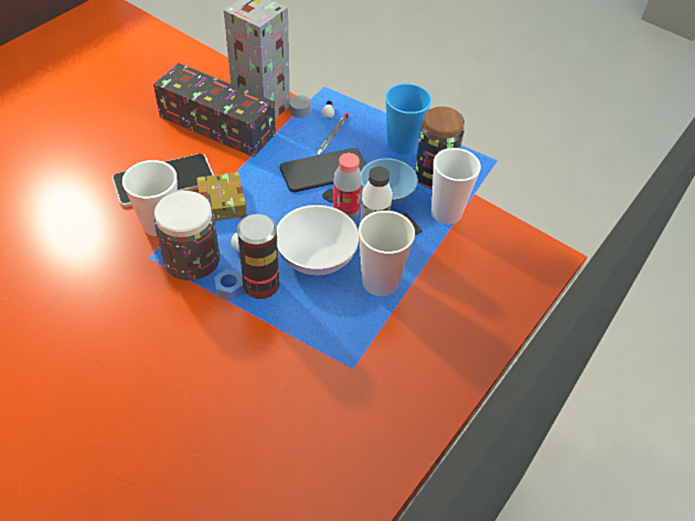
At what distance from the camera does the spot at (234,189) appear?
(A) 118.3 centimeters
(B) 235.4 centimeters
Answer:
A
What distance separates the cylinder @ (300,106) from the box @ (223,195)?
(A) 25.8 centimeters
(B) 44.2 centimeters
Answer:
A
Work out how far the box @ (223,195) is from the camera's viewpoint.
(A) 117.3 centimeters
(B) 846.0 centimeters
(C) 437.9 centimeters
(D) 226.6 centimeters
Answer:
A
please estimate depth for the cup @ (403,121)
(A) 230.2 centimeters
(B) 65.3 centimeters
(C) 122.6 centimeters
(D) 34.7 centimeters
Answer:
C
